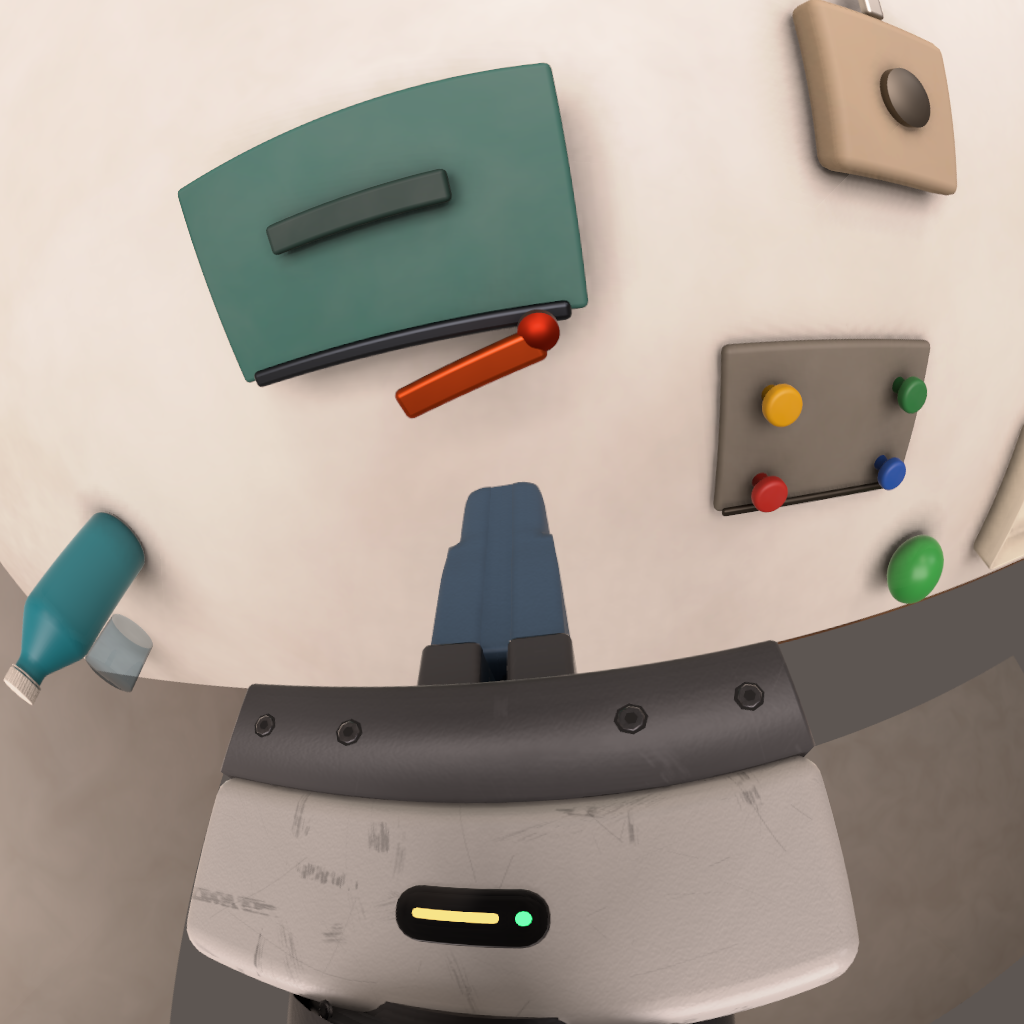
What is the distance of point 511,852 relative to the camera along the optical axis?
0.146 feet

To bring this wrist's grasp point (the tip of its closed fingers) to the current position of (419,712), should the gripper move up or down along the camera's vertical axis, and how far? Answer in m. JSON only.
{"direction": "down", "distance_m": 0.024}

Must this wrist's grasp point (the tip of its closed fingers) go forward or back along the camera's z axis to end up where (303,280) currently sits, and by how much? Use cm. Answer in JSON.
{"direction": "forward", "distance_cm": 7.9}

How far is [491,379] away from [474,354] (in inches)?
0.59

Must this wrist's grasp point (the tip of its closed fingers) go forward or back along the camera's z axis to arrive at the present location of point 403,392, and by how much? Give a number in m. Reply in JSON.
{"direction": "forward", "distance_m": 0.085}

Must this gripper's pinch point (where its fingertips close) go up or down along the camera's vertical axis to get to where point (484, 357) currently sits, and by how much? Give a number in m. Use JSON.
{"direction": "up", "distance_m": 0.080}

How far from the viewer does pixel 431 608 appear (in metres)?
0.459

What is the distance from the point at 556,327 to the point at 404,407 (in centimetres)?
8.6

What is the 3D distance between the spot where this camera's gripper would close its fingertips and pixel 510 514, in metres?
0.023

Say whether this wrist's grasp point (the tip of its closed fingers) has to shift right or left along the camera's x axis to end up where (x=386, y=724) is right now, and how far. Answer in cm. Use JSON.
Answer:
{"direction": "left", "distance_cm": 2.0}

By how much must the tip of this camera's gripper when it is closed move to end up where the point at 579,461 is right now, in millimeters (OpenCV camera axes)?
(52, -46, 216)

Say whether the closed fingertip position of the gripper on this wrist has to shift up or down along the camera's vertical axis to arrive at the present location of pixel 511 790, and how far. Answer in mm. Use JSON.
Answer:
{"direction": "down", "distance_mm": 30}

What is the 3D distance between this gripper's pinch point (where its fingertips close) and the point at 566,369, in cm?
20.4

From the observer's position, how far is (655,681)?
0.060 m

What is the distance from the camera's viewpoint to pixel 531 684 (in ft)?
0.212

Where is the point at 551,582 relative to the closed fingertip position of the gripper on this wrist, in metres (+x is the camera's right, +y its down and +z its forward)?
(0.007, 0.007, -0.043)

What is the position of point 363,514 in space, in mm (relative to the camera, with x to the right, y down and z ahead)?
(-131, 2, 382)

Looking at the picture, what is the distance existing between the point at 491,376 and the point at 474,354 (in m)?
0.014

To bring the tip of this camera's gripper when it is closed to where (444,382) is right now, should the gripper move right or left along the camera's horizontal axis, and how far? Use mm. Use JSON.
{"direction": "left", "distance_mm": 34}

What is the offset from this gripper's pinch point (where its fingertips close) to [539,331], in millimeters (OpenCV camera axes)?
(12, -90, 63)
